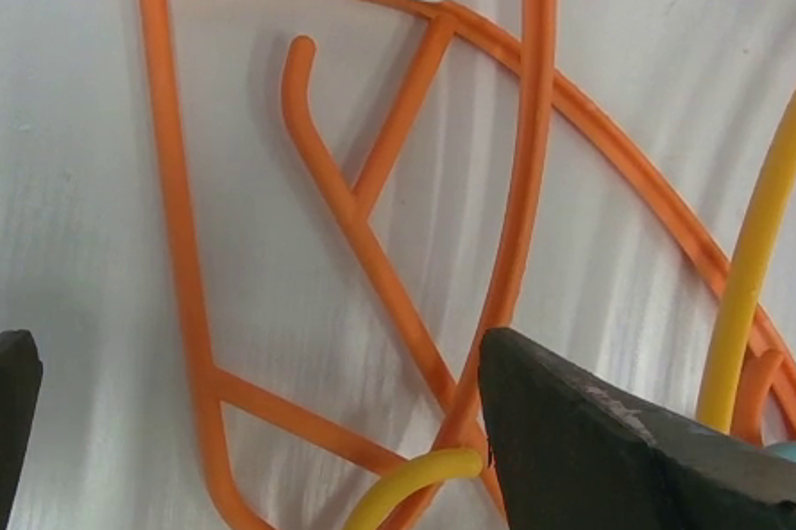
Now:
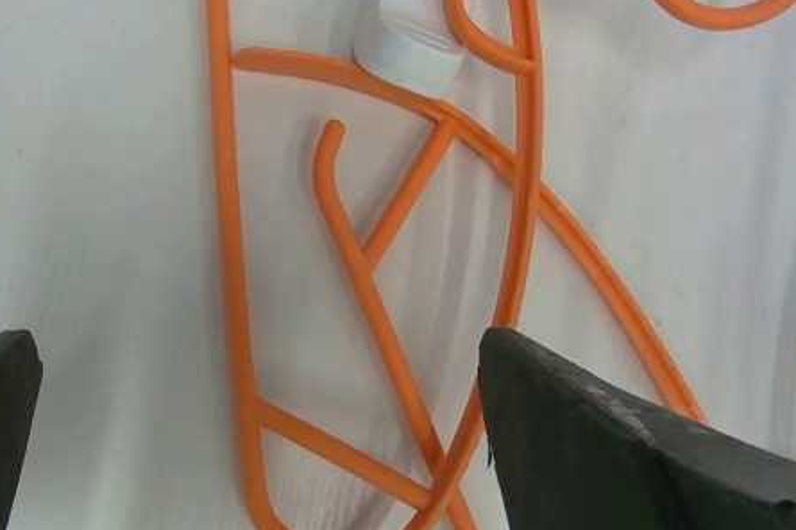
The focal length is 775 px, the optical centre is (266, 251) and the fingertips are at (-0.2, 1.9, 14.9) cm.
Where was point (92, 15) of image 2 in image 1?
out of view
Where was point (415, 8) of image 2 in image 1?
out of view
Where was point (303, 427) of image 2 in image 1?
[268, 398]
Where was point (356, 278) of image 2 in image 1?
[348, 225]
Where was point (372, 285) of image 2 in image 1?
[369, 232]
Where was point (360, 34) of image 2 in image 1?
out of view
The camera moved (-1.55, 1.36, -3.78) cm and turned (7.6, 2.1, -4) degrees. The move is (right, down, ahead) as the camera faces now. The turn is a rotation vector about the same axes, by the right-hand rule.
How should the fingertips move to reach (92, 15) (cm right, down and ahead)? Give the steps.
In image 1: out of view, so can't triangulate
Depth ≈ 23.4 cm
Right of the camera = (x - centre x) * depth / focal length = (92 - 266) * 23.4 / 775 = -5.3 cm
Down from the camera = (y - centre y) * depth / focal length = (15 - 251) * 23.4 / 775 = -7.1 cm
Offset = (right, down, depth) - fingertips = (-5.3, -7.1, 23.4) - (-0.2, 1.9, 14.9) = (-5.1, -9.0, 8.5) cm
If I closed now, would that point be between the fingertips? no
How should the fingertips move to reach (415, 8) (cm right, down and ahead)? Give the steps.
In image 1: out of view, so can't triangulate
Depth ≈ 23.3 cm
Right of the camera = (x - centre x) * depth / focal length = (415 - 266) * 23.3 / 775 = 4.5 cm
Down from the camera = (y - centre y) * depth / focal length = (8 - 251) * 23.3 / 775 = -7.3 cm
Offset = (right, down, depth) - fingertips = (4.5, -7.3, 23.3) - (-0.2, 1.9, 14.9) = (4.7, -9.2, 8.4) cm
If I closed now, would that point be between the fingertips? no
